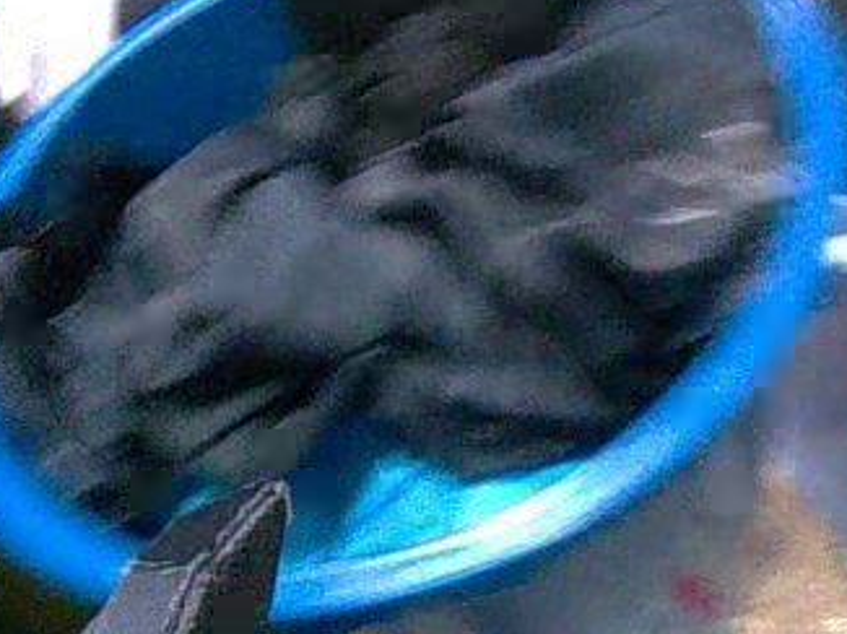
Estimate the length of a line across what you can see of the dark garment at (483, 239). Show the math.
True size ≈ 26.2 cm
Opposite edges: (27, 438), (773, 113)
Size in pixels = √((773 - 27)² + (438 - 113)²) = 814 px
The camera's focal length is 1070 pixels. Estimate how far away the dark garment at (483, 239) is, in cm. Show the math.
Distance = focal length × true size / size in pixels = 1070 × 26.2 / 814 = 34.4 cm
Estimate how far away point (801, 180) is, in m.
0.288
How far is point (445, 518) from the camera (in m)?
0.379
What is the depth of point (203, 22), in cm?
43.7
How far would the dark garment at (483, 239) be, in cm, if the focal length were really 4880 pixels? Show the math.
Distance = focal length × true size / size in pixels = 4880 × 26.2 / 814 = 157.1 cm
